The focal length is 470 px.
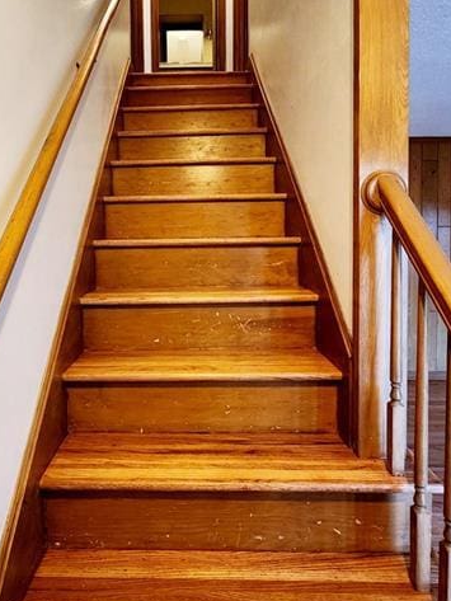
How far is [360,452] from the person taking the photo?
1356 mm

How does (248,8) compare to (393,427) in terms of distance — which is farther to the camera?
(248,8)

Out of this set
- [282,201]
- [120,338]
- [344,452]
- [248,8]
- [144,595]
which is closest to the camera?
[144,595]

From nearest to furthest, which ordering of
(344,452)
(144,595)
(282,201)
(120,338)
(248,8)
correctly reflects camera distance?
(144,595) < (344,452) < (120,338) < (282,201) < (248,8)

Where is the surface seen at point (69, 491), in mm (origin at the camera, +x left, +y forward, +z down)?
(392, 1204, 467)

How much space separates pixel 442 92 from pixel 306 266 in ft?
5.58

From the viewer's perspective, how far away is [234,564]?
4.02 feet

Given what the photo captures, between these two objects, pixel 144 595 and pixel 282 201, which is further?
pixel 282 201

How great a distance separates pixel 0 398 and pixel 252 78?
276cm

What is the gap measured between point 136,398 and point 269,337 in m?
0.50

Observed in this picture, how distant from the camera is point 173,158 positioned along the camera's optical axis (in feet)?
7.77

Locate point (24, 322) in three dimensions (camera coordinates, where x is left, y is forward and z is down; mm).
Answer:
(485, 1109, 51)

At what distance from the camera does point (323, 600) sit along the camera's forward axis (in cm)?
116

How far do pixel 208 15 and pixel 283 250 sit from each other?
566 centimetres

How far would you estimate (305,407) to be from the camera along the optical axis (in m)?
1.47

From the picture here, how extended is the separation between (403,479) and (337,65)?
1122 mm

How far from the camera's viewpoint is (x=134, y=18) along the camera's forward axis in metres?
3.59

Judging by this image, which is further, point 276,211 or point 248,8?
point 248,8

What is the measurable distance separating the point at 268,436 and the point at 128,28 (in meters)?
2.90

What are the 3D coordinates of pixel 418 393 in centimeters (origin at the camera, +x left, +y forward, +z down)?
(-43, 117, 20)

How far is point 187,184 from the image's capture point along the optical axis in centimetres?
220

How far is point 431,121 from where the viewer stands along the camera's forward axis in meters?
3.48

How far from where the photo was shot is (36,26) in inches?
43.8
